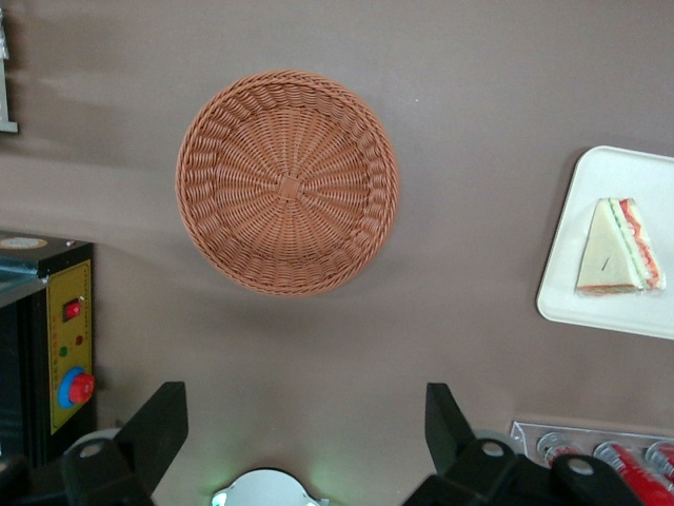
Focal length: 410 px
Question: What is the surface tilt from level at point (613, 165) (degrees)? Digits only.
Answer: 1

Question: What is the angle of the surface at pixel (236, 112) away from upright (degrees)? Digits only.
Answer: 35

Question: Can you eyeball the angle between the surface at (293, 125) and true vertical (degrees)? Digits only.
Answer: 89

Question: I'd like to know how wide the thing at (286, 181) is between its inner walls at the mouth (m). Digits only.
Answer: 0.274

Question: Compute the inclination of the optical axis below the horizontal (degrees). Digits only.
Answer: 77

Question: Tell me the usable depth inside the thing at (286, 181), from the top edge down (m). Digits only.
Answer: 0.044

